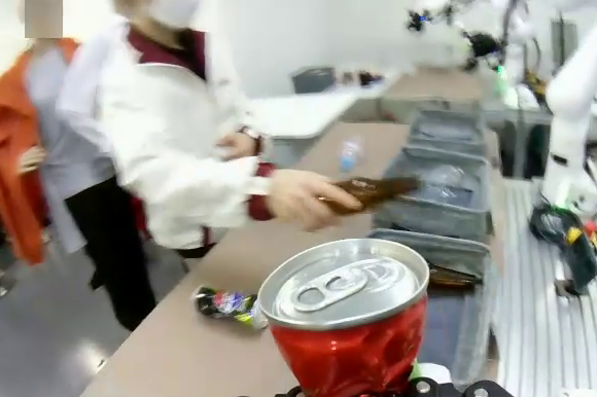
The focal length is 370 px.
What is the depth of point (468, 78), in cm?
210.3
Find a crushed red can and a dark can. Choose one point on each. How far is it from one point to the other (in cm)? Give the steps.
Crushed red can: at (343, 305), depth: about 10.1 cm
Dark can: at (217, 303), depth: about 59.2 cm
Offset in the image plane: about 15.4 cm
Depth offset = 59.2 - 10.1 = 49.1 cm
Total distance = sqrt(offset in the image plane^2 + depth offset^2) = sqrt(15.4^2 + 49.1^2) = 51.5 cm
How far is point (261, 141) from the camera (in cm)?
96.2
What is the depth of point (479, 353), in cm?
40.1
